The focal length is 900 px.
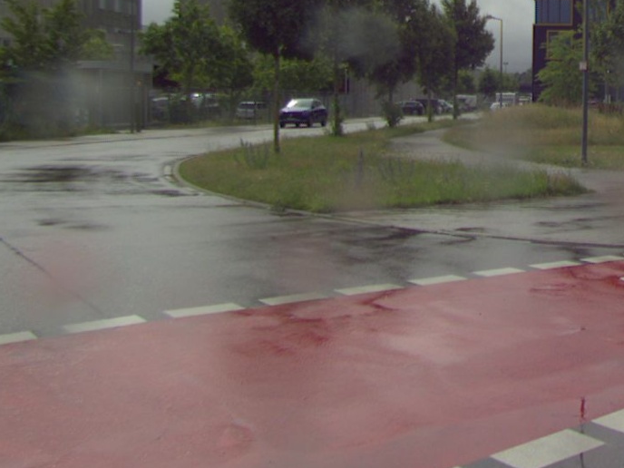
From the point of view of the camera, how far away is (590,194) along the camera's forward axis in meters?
15.2

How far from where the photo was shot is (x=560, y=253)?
9.22m

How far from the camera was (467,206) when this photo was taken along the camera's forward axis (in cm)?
1429

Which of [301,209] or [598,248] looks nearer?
[598,248]

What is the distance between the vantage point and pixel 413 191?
14624 millimetres

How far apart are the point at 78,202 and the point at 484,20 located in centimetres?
5323

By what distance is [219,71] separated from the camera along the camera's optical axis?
1979 inches

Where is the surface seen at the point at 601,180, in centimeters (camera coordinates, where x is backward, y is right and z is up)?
(-1691, 558, 93)

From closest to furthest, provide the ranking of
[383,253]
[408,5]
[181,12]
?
1. [383,253]
2. [408,5]
3. [181,12]

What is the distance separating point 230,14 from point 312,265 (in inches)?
623

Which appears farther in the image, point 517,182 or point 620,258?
point 517,182

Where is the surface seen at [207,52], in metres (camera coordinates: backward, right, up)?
(-49.95, -5.48, 9.38)

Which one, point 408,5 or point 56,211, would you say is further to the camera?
point 408,5

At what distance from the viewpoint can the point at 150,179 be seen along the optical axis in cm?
1812

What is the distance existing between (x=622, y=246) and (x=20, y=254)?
20.3 ft

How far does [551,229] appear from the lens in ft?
35.9

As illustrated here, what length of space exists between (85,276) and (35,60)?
31.7 metres

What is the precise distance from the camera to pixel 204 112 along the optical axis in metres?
55.7

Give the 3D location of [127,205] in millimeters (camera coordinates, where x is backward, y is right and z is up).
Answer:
(-14198, -2602, 435)

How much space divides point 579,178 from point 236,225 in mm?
8366

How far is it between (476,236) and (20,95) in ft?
104

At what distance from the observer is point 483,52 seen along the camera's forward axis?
6395 cm

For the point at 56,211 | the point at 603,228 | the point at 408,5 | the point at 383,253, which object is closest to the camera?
the point at 383,253
